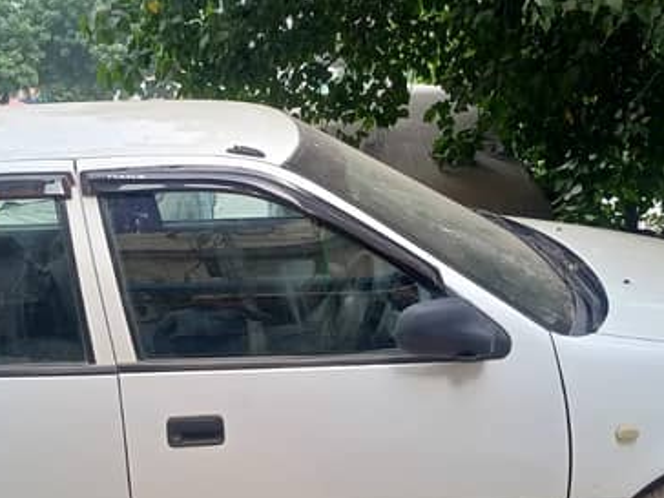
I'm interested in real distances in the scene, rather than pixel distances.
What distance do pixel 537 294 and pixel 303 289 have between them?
28.7 inches

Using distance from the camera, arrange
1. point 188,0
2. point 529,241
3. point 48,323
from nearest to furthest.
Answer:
point 48,323, point 529,241, point 188,0

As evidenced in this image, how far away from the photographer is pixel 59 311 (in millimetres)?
2983

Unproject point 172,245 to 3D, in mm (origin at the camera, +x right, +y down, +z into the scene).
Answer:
(-467, -11, 3084)

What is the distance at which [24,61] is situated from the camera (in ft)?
55.1

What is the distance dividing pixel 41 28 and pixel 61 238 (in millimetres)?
14846

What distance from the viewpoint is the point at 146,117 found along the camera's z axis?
356 centimetres

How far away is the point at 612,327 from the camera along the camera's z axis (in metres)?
3.20

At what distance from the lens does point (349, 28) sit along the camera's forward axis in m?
7.13

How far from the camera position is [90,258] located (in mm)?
2999

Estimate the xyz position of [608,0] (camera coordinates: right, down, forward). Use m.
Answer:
(1.18, -1.06, 4.85)

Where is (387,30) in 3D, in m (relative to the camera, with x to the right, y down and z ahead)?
(0.35, -1.45, 7.28)

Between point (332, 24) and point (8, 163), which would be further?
point (332, 24)

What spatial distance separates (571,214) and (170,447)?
519 centimetres

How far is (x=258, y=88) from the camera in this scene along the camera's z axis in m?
7.00

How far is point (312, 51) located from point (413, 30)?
2.45 feet

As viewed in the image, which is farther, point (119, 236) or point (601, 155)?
point (601, 155)

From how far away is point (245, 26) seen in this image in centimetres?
672

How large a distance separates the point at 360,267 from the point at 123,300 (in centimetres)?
70

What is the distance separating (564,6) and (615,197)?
2969 mm

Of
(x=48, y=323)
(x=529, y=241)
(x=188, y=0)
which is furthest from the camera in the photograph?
(x=188, y=0)

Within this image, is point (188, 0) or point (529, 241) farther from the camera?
point (188, 0)

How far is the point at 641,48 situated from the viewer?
7.47 m
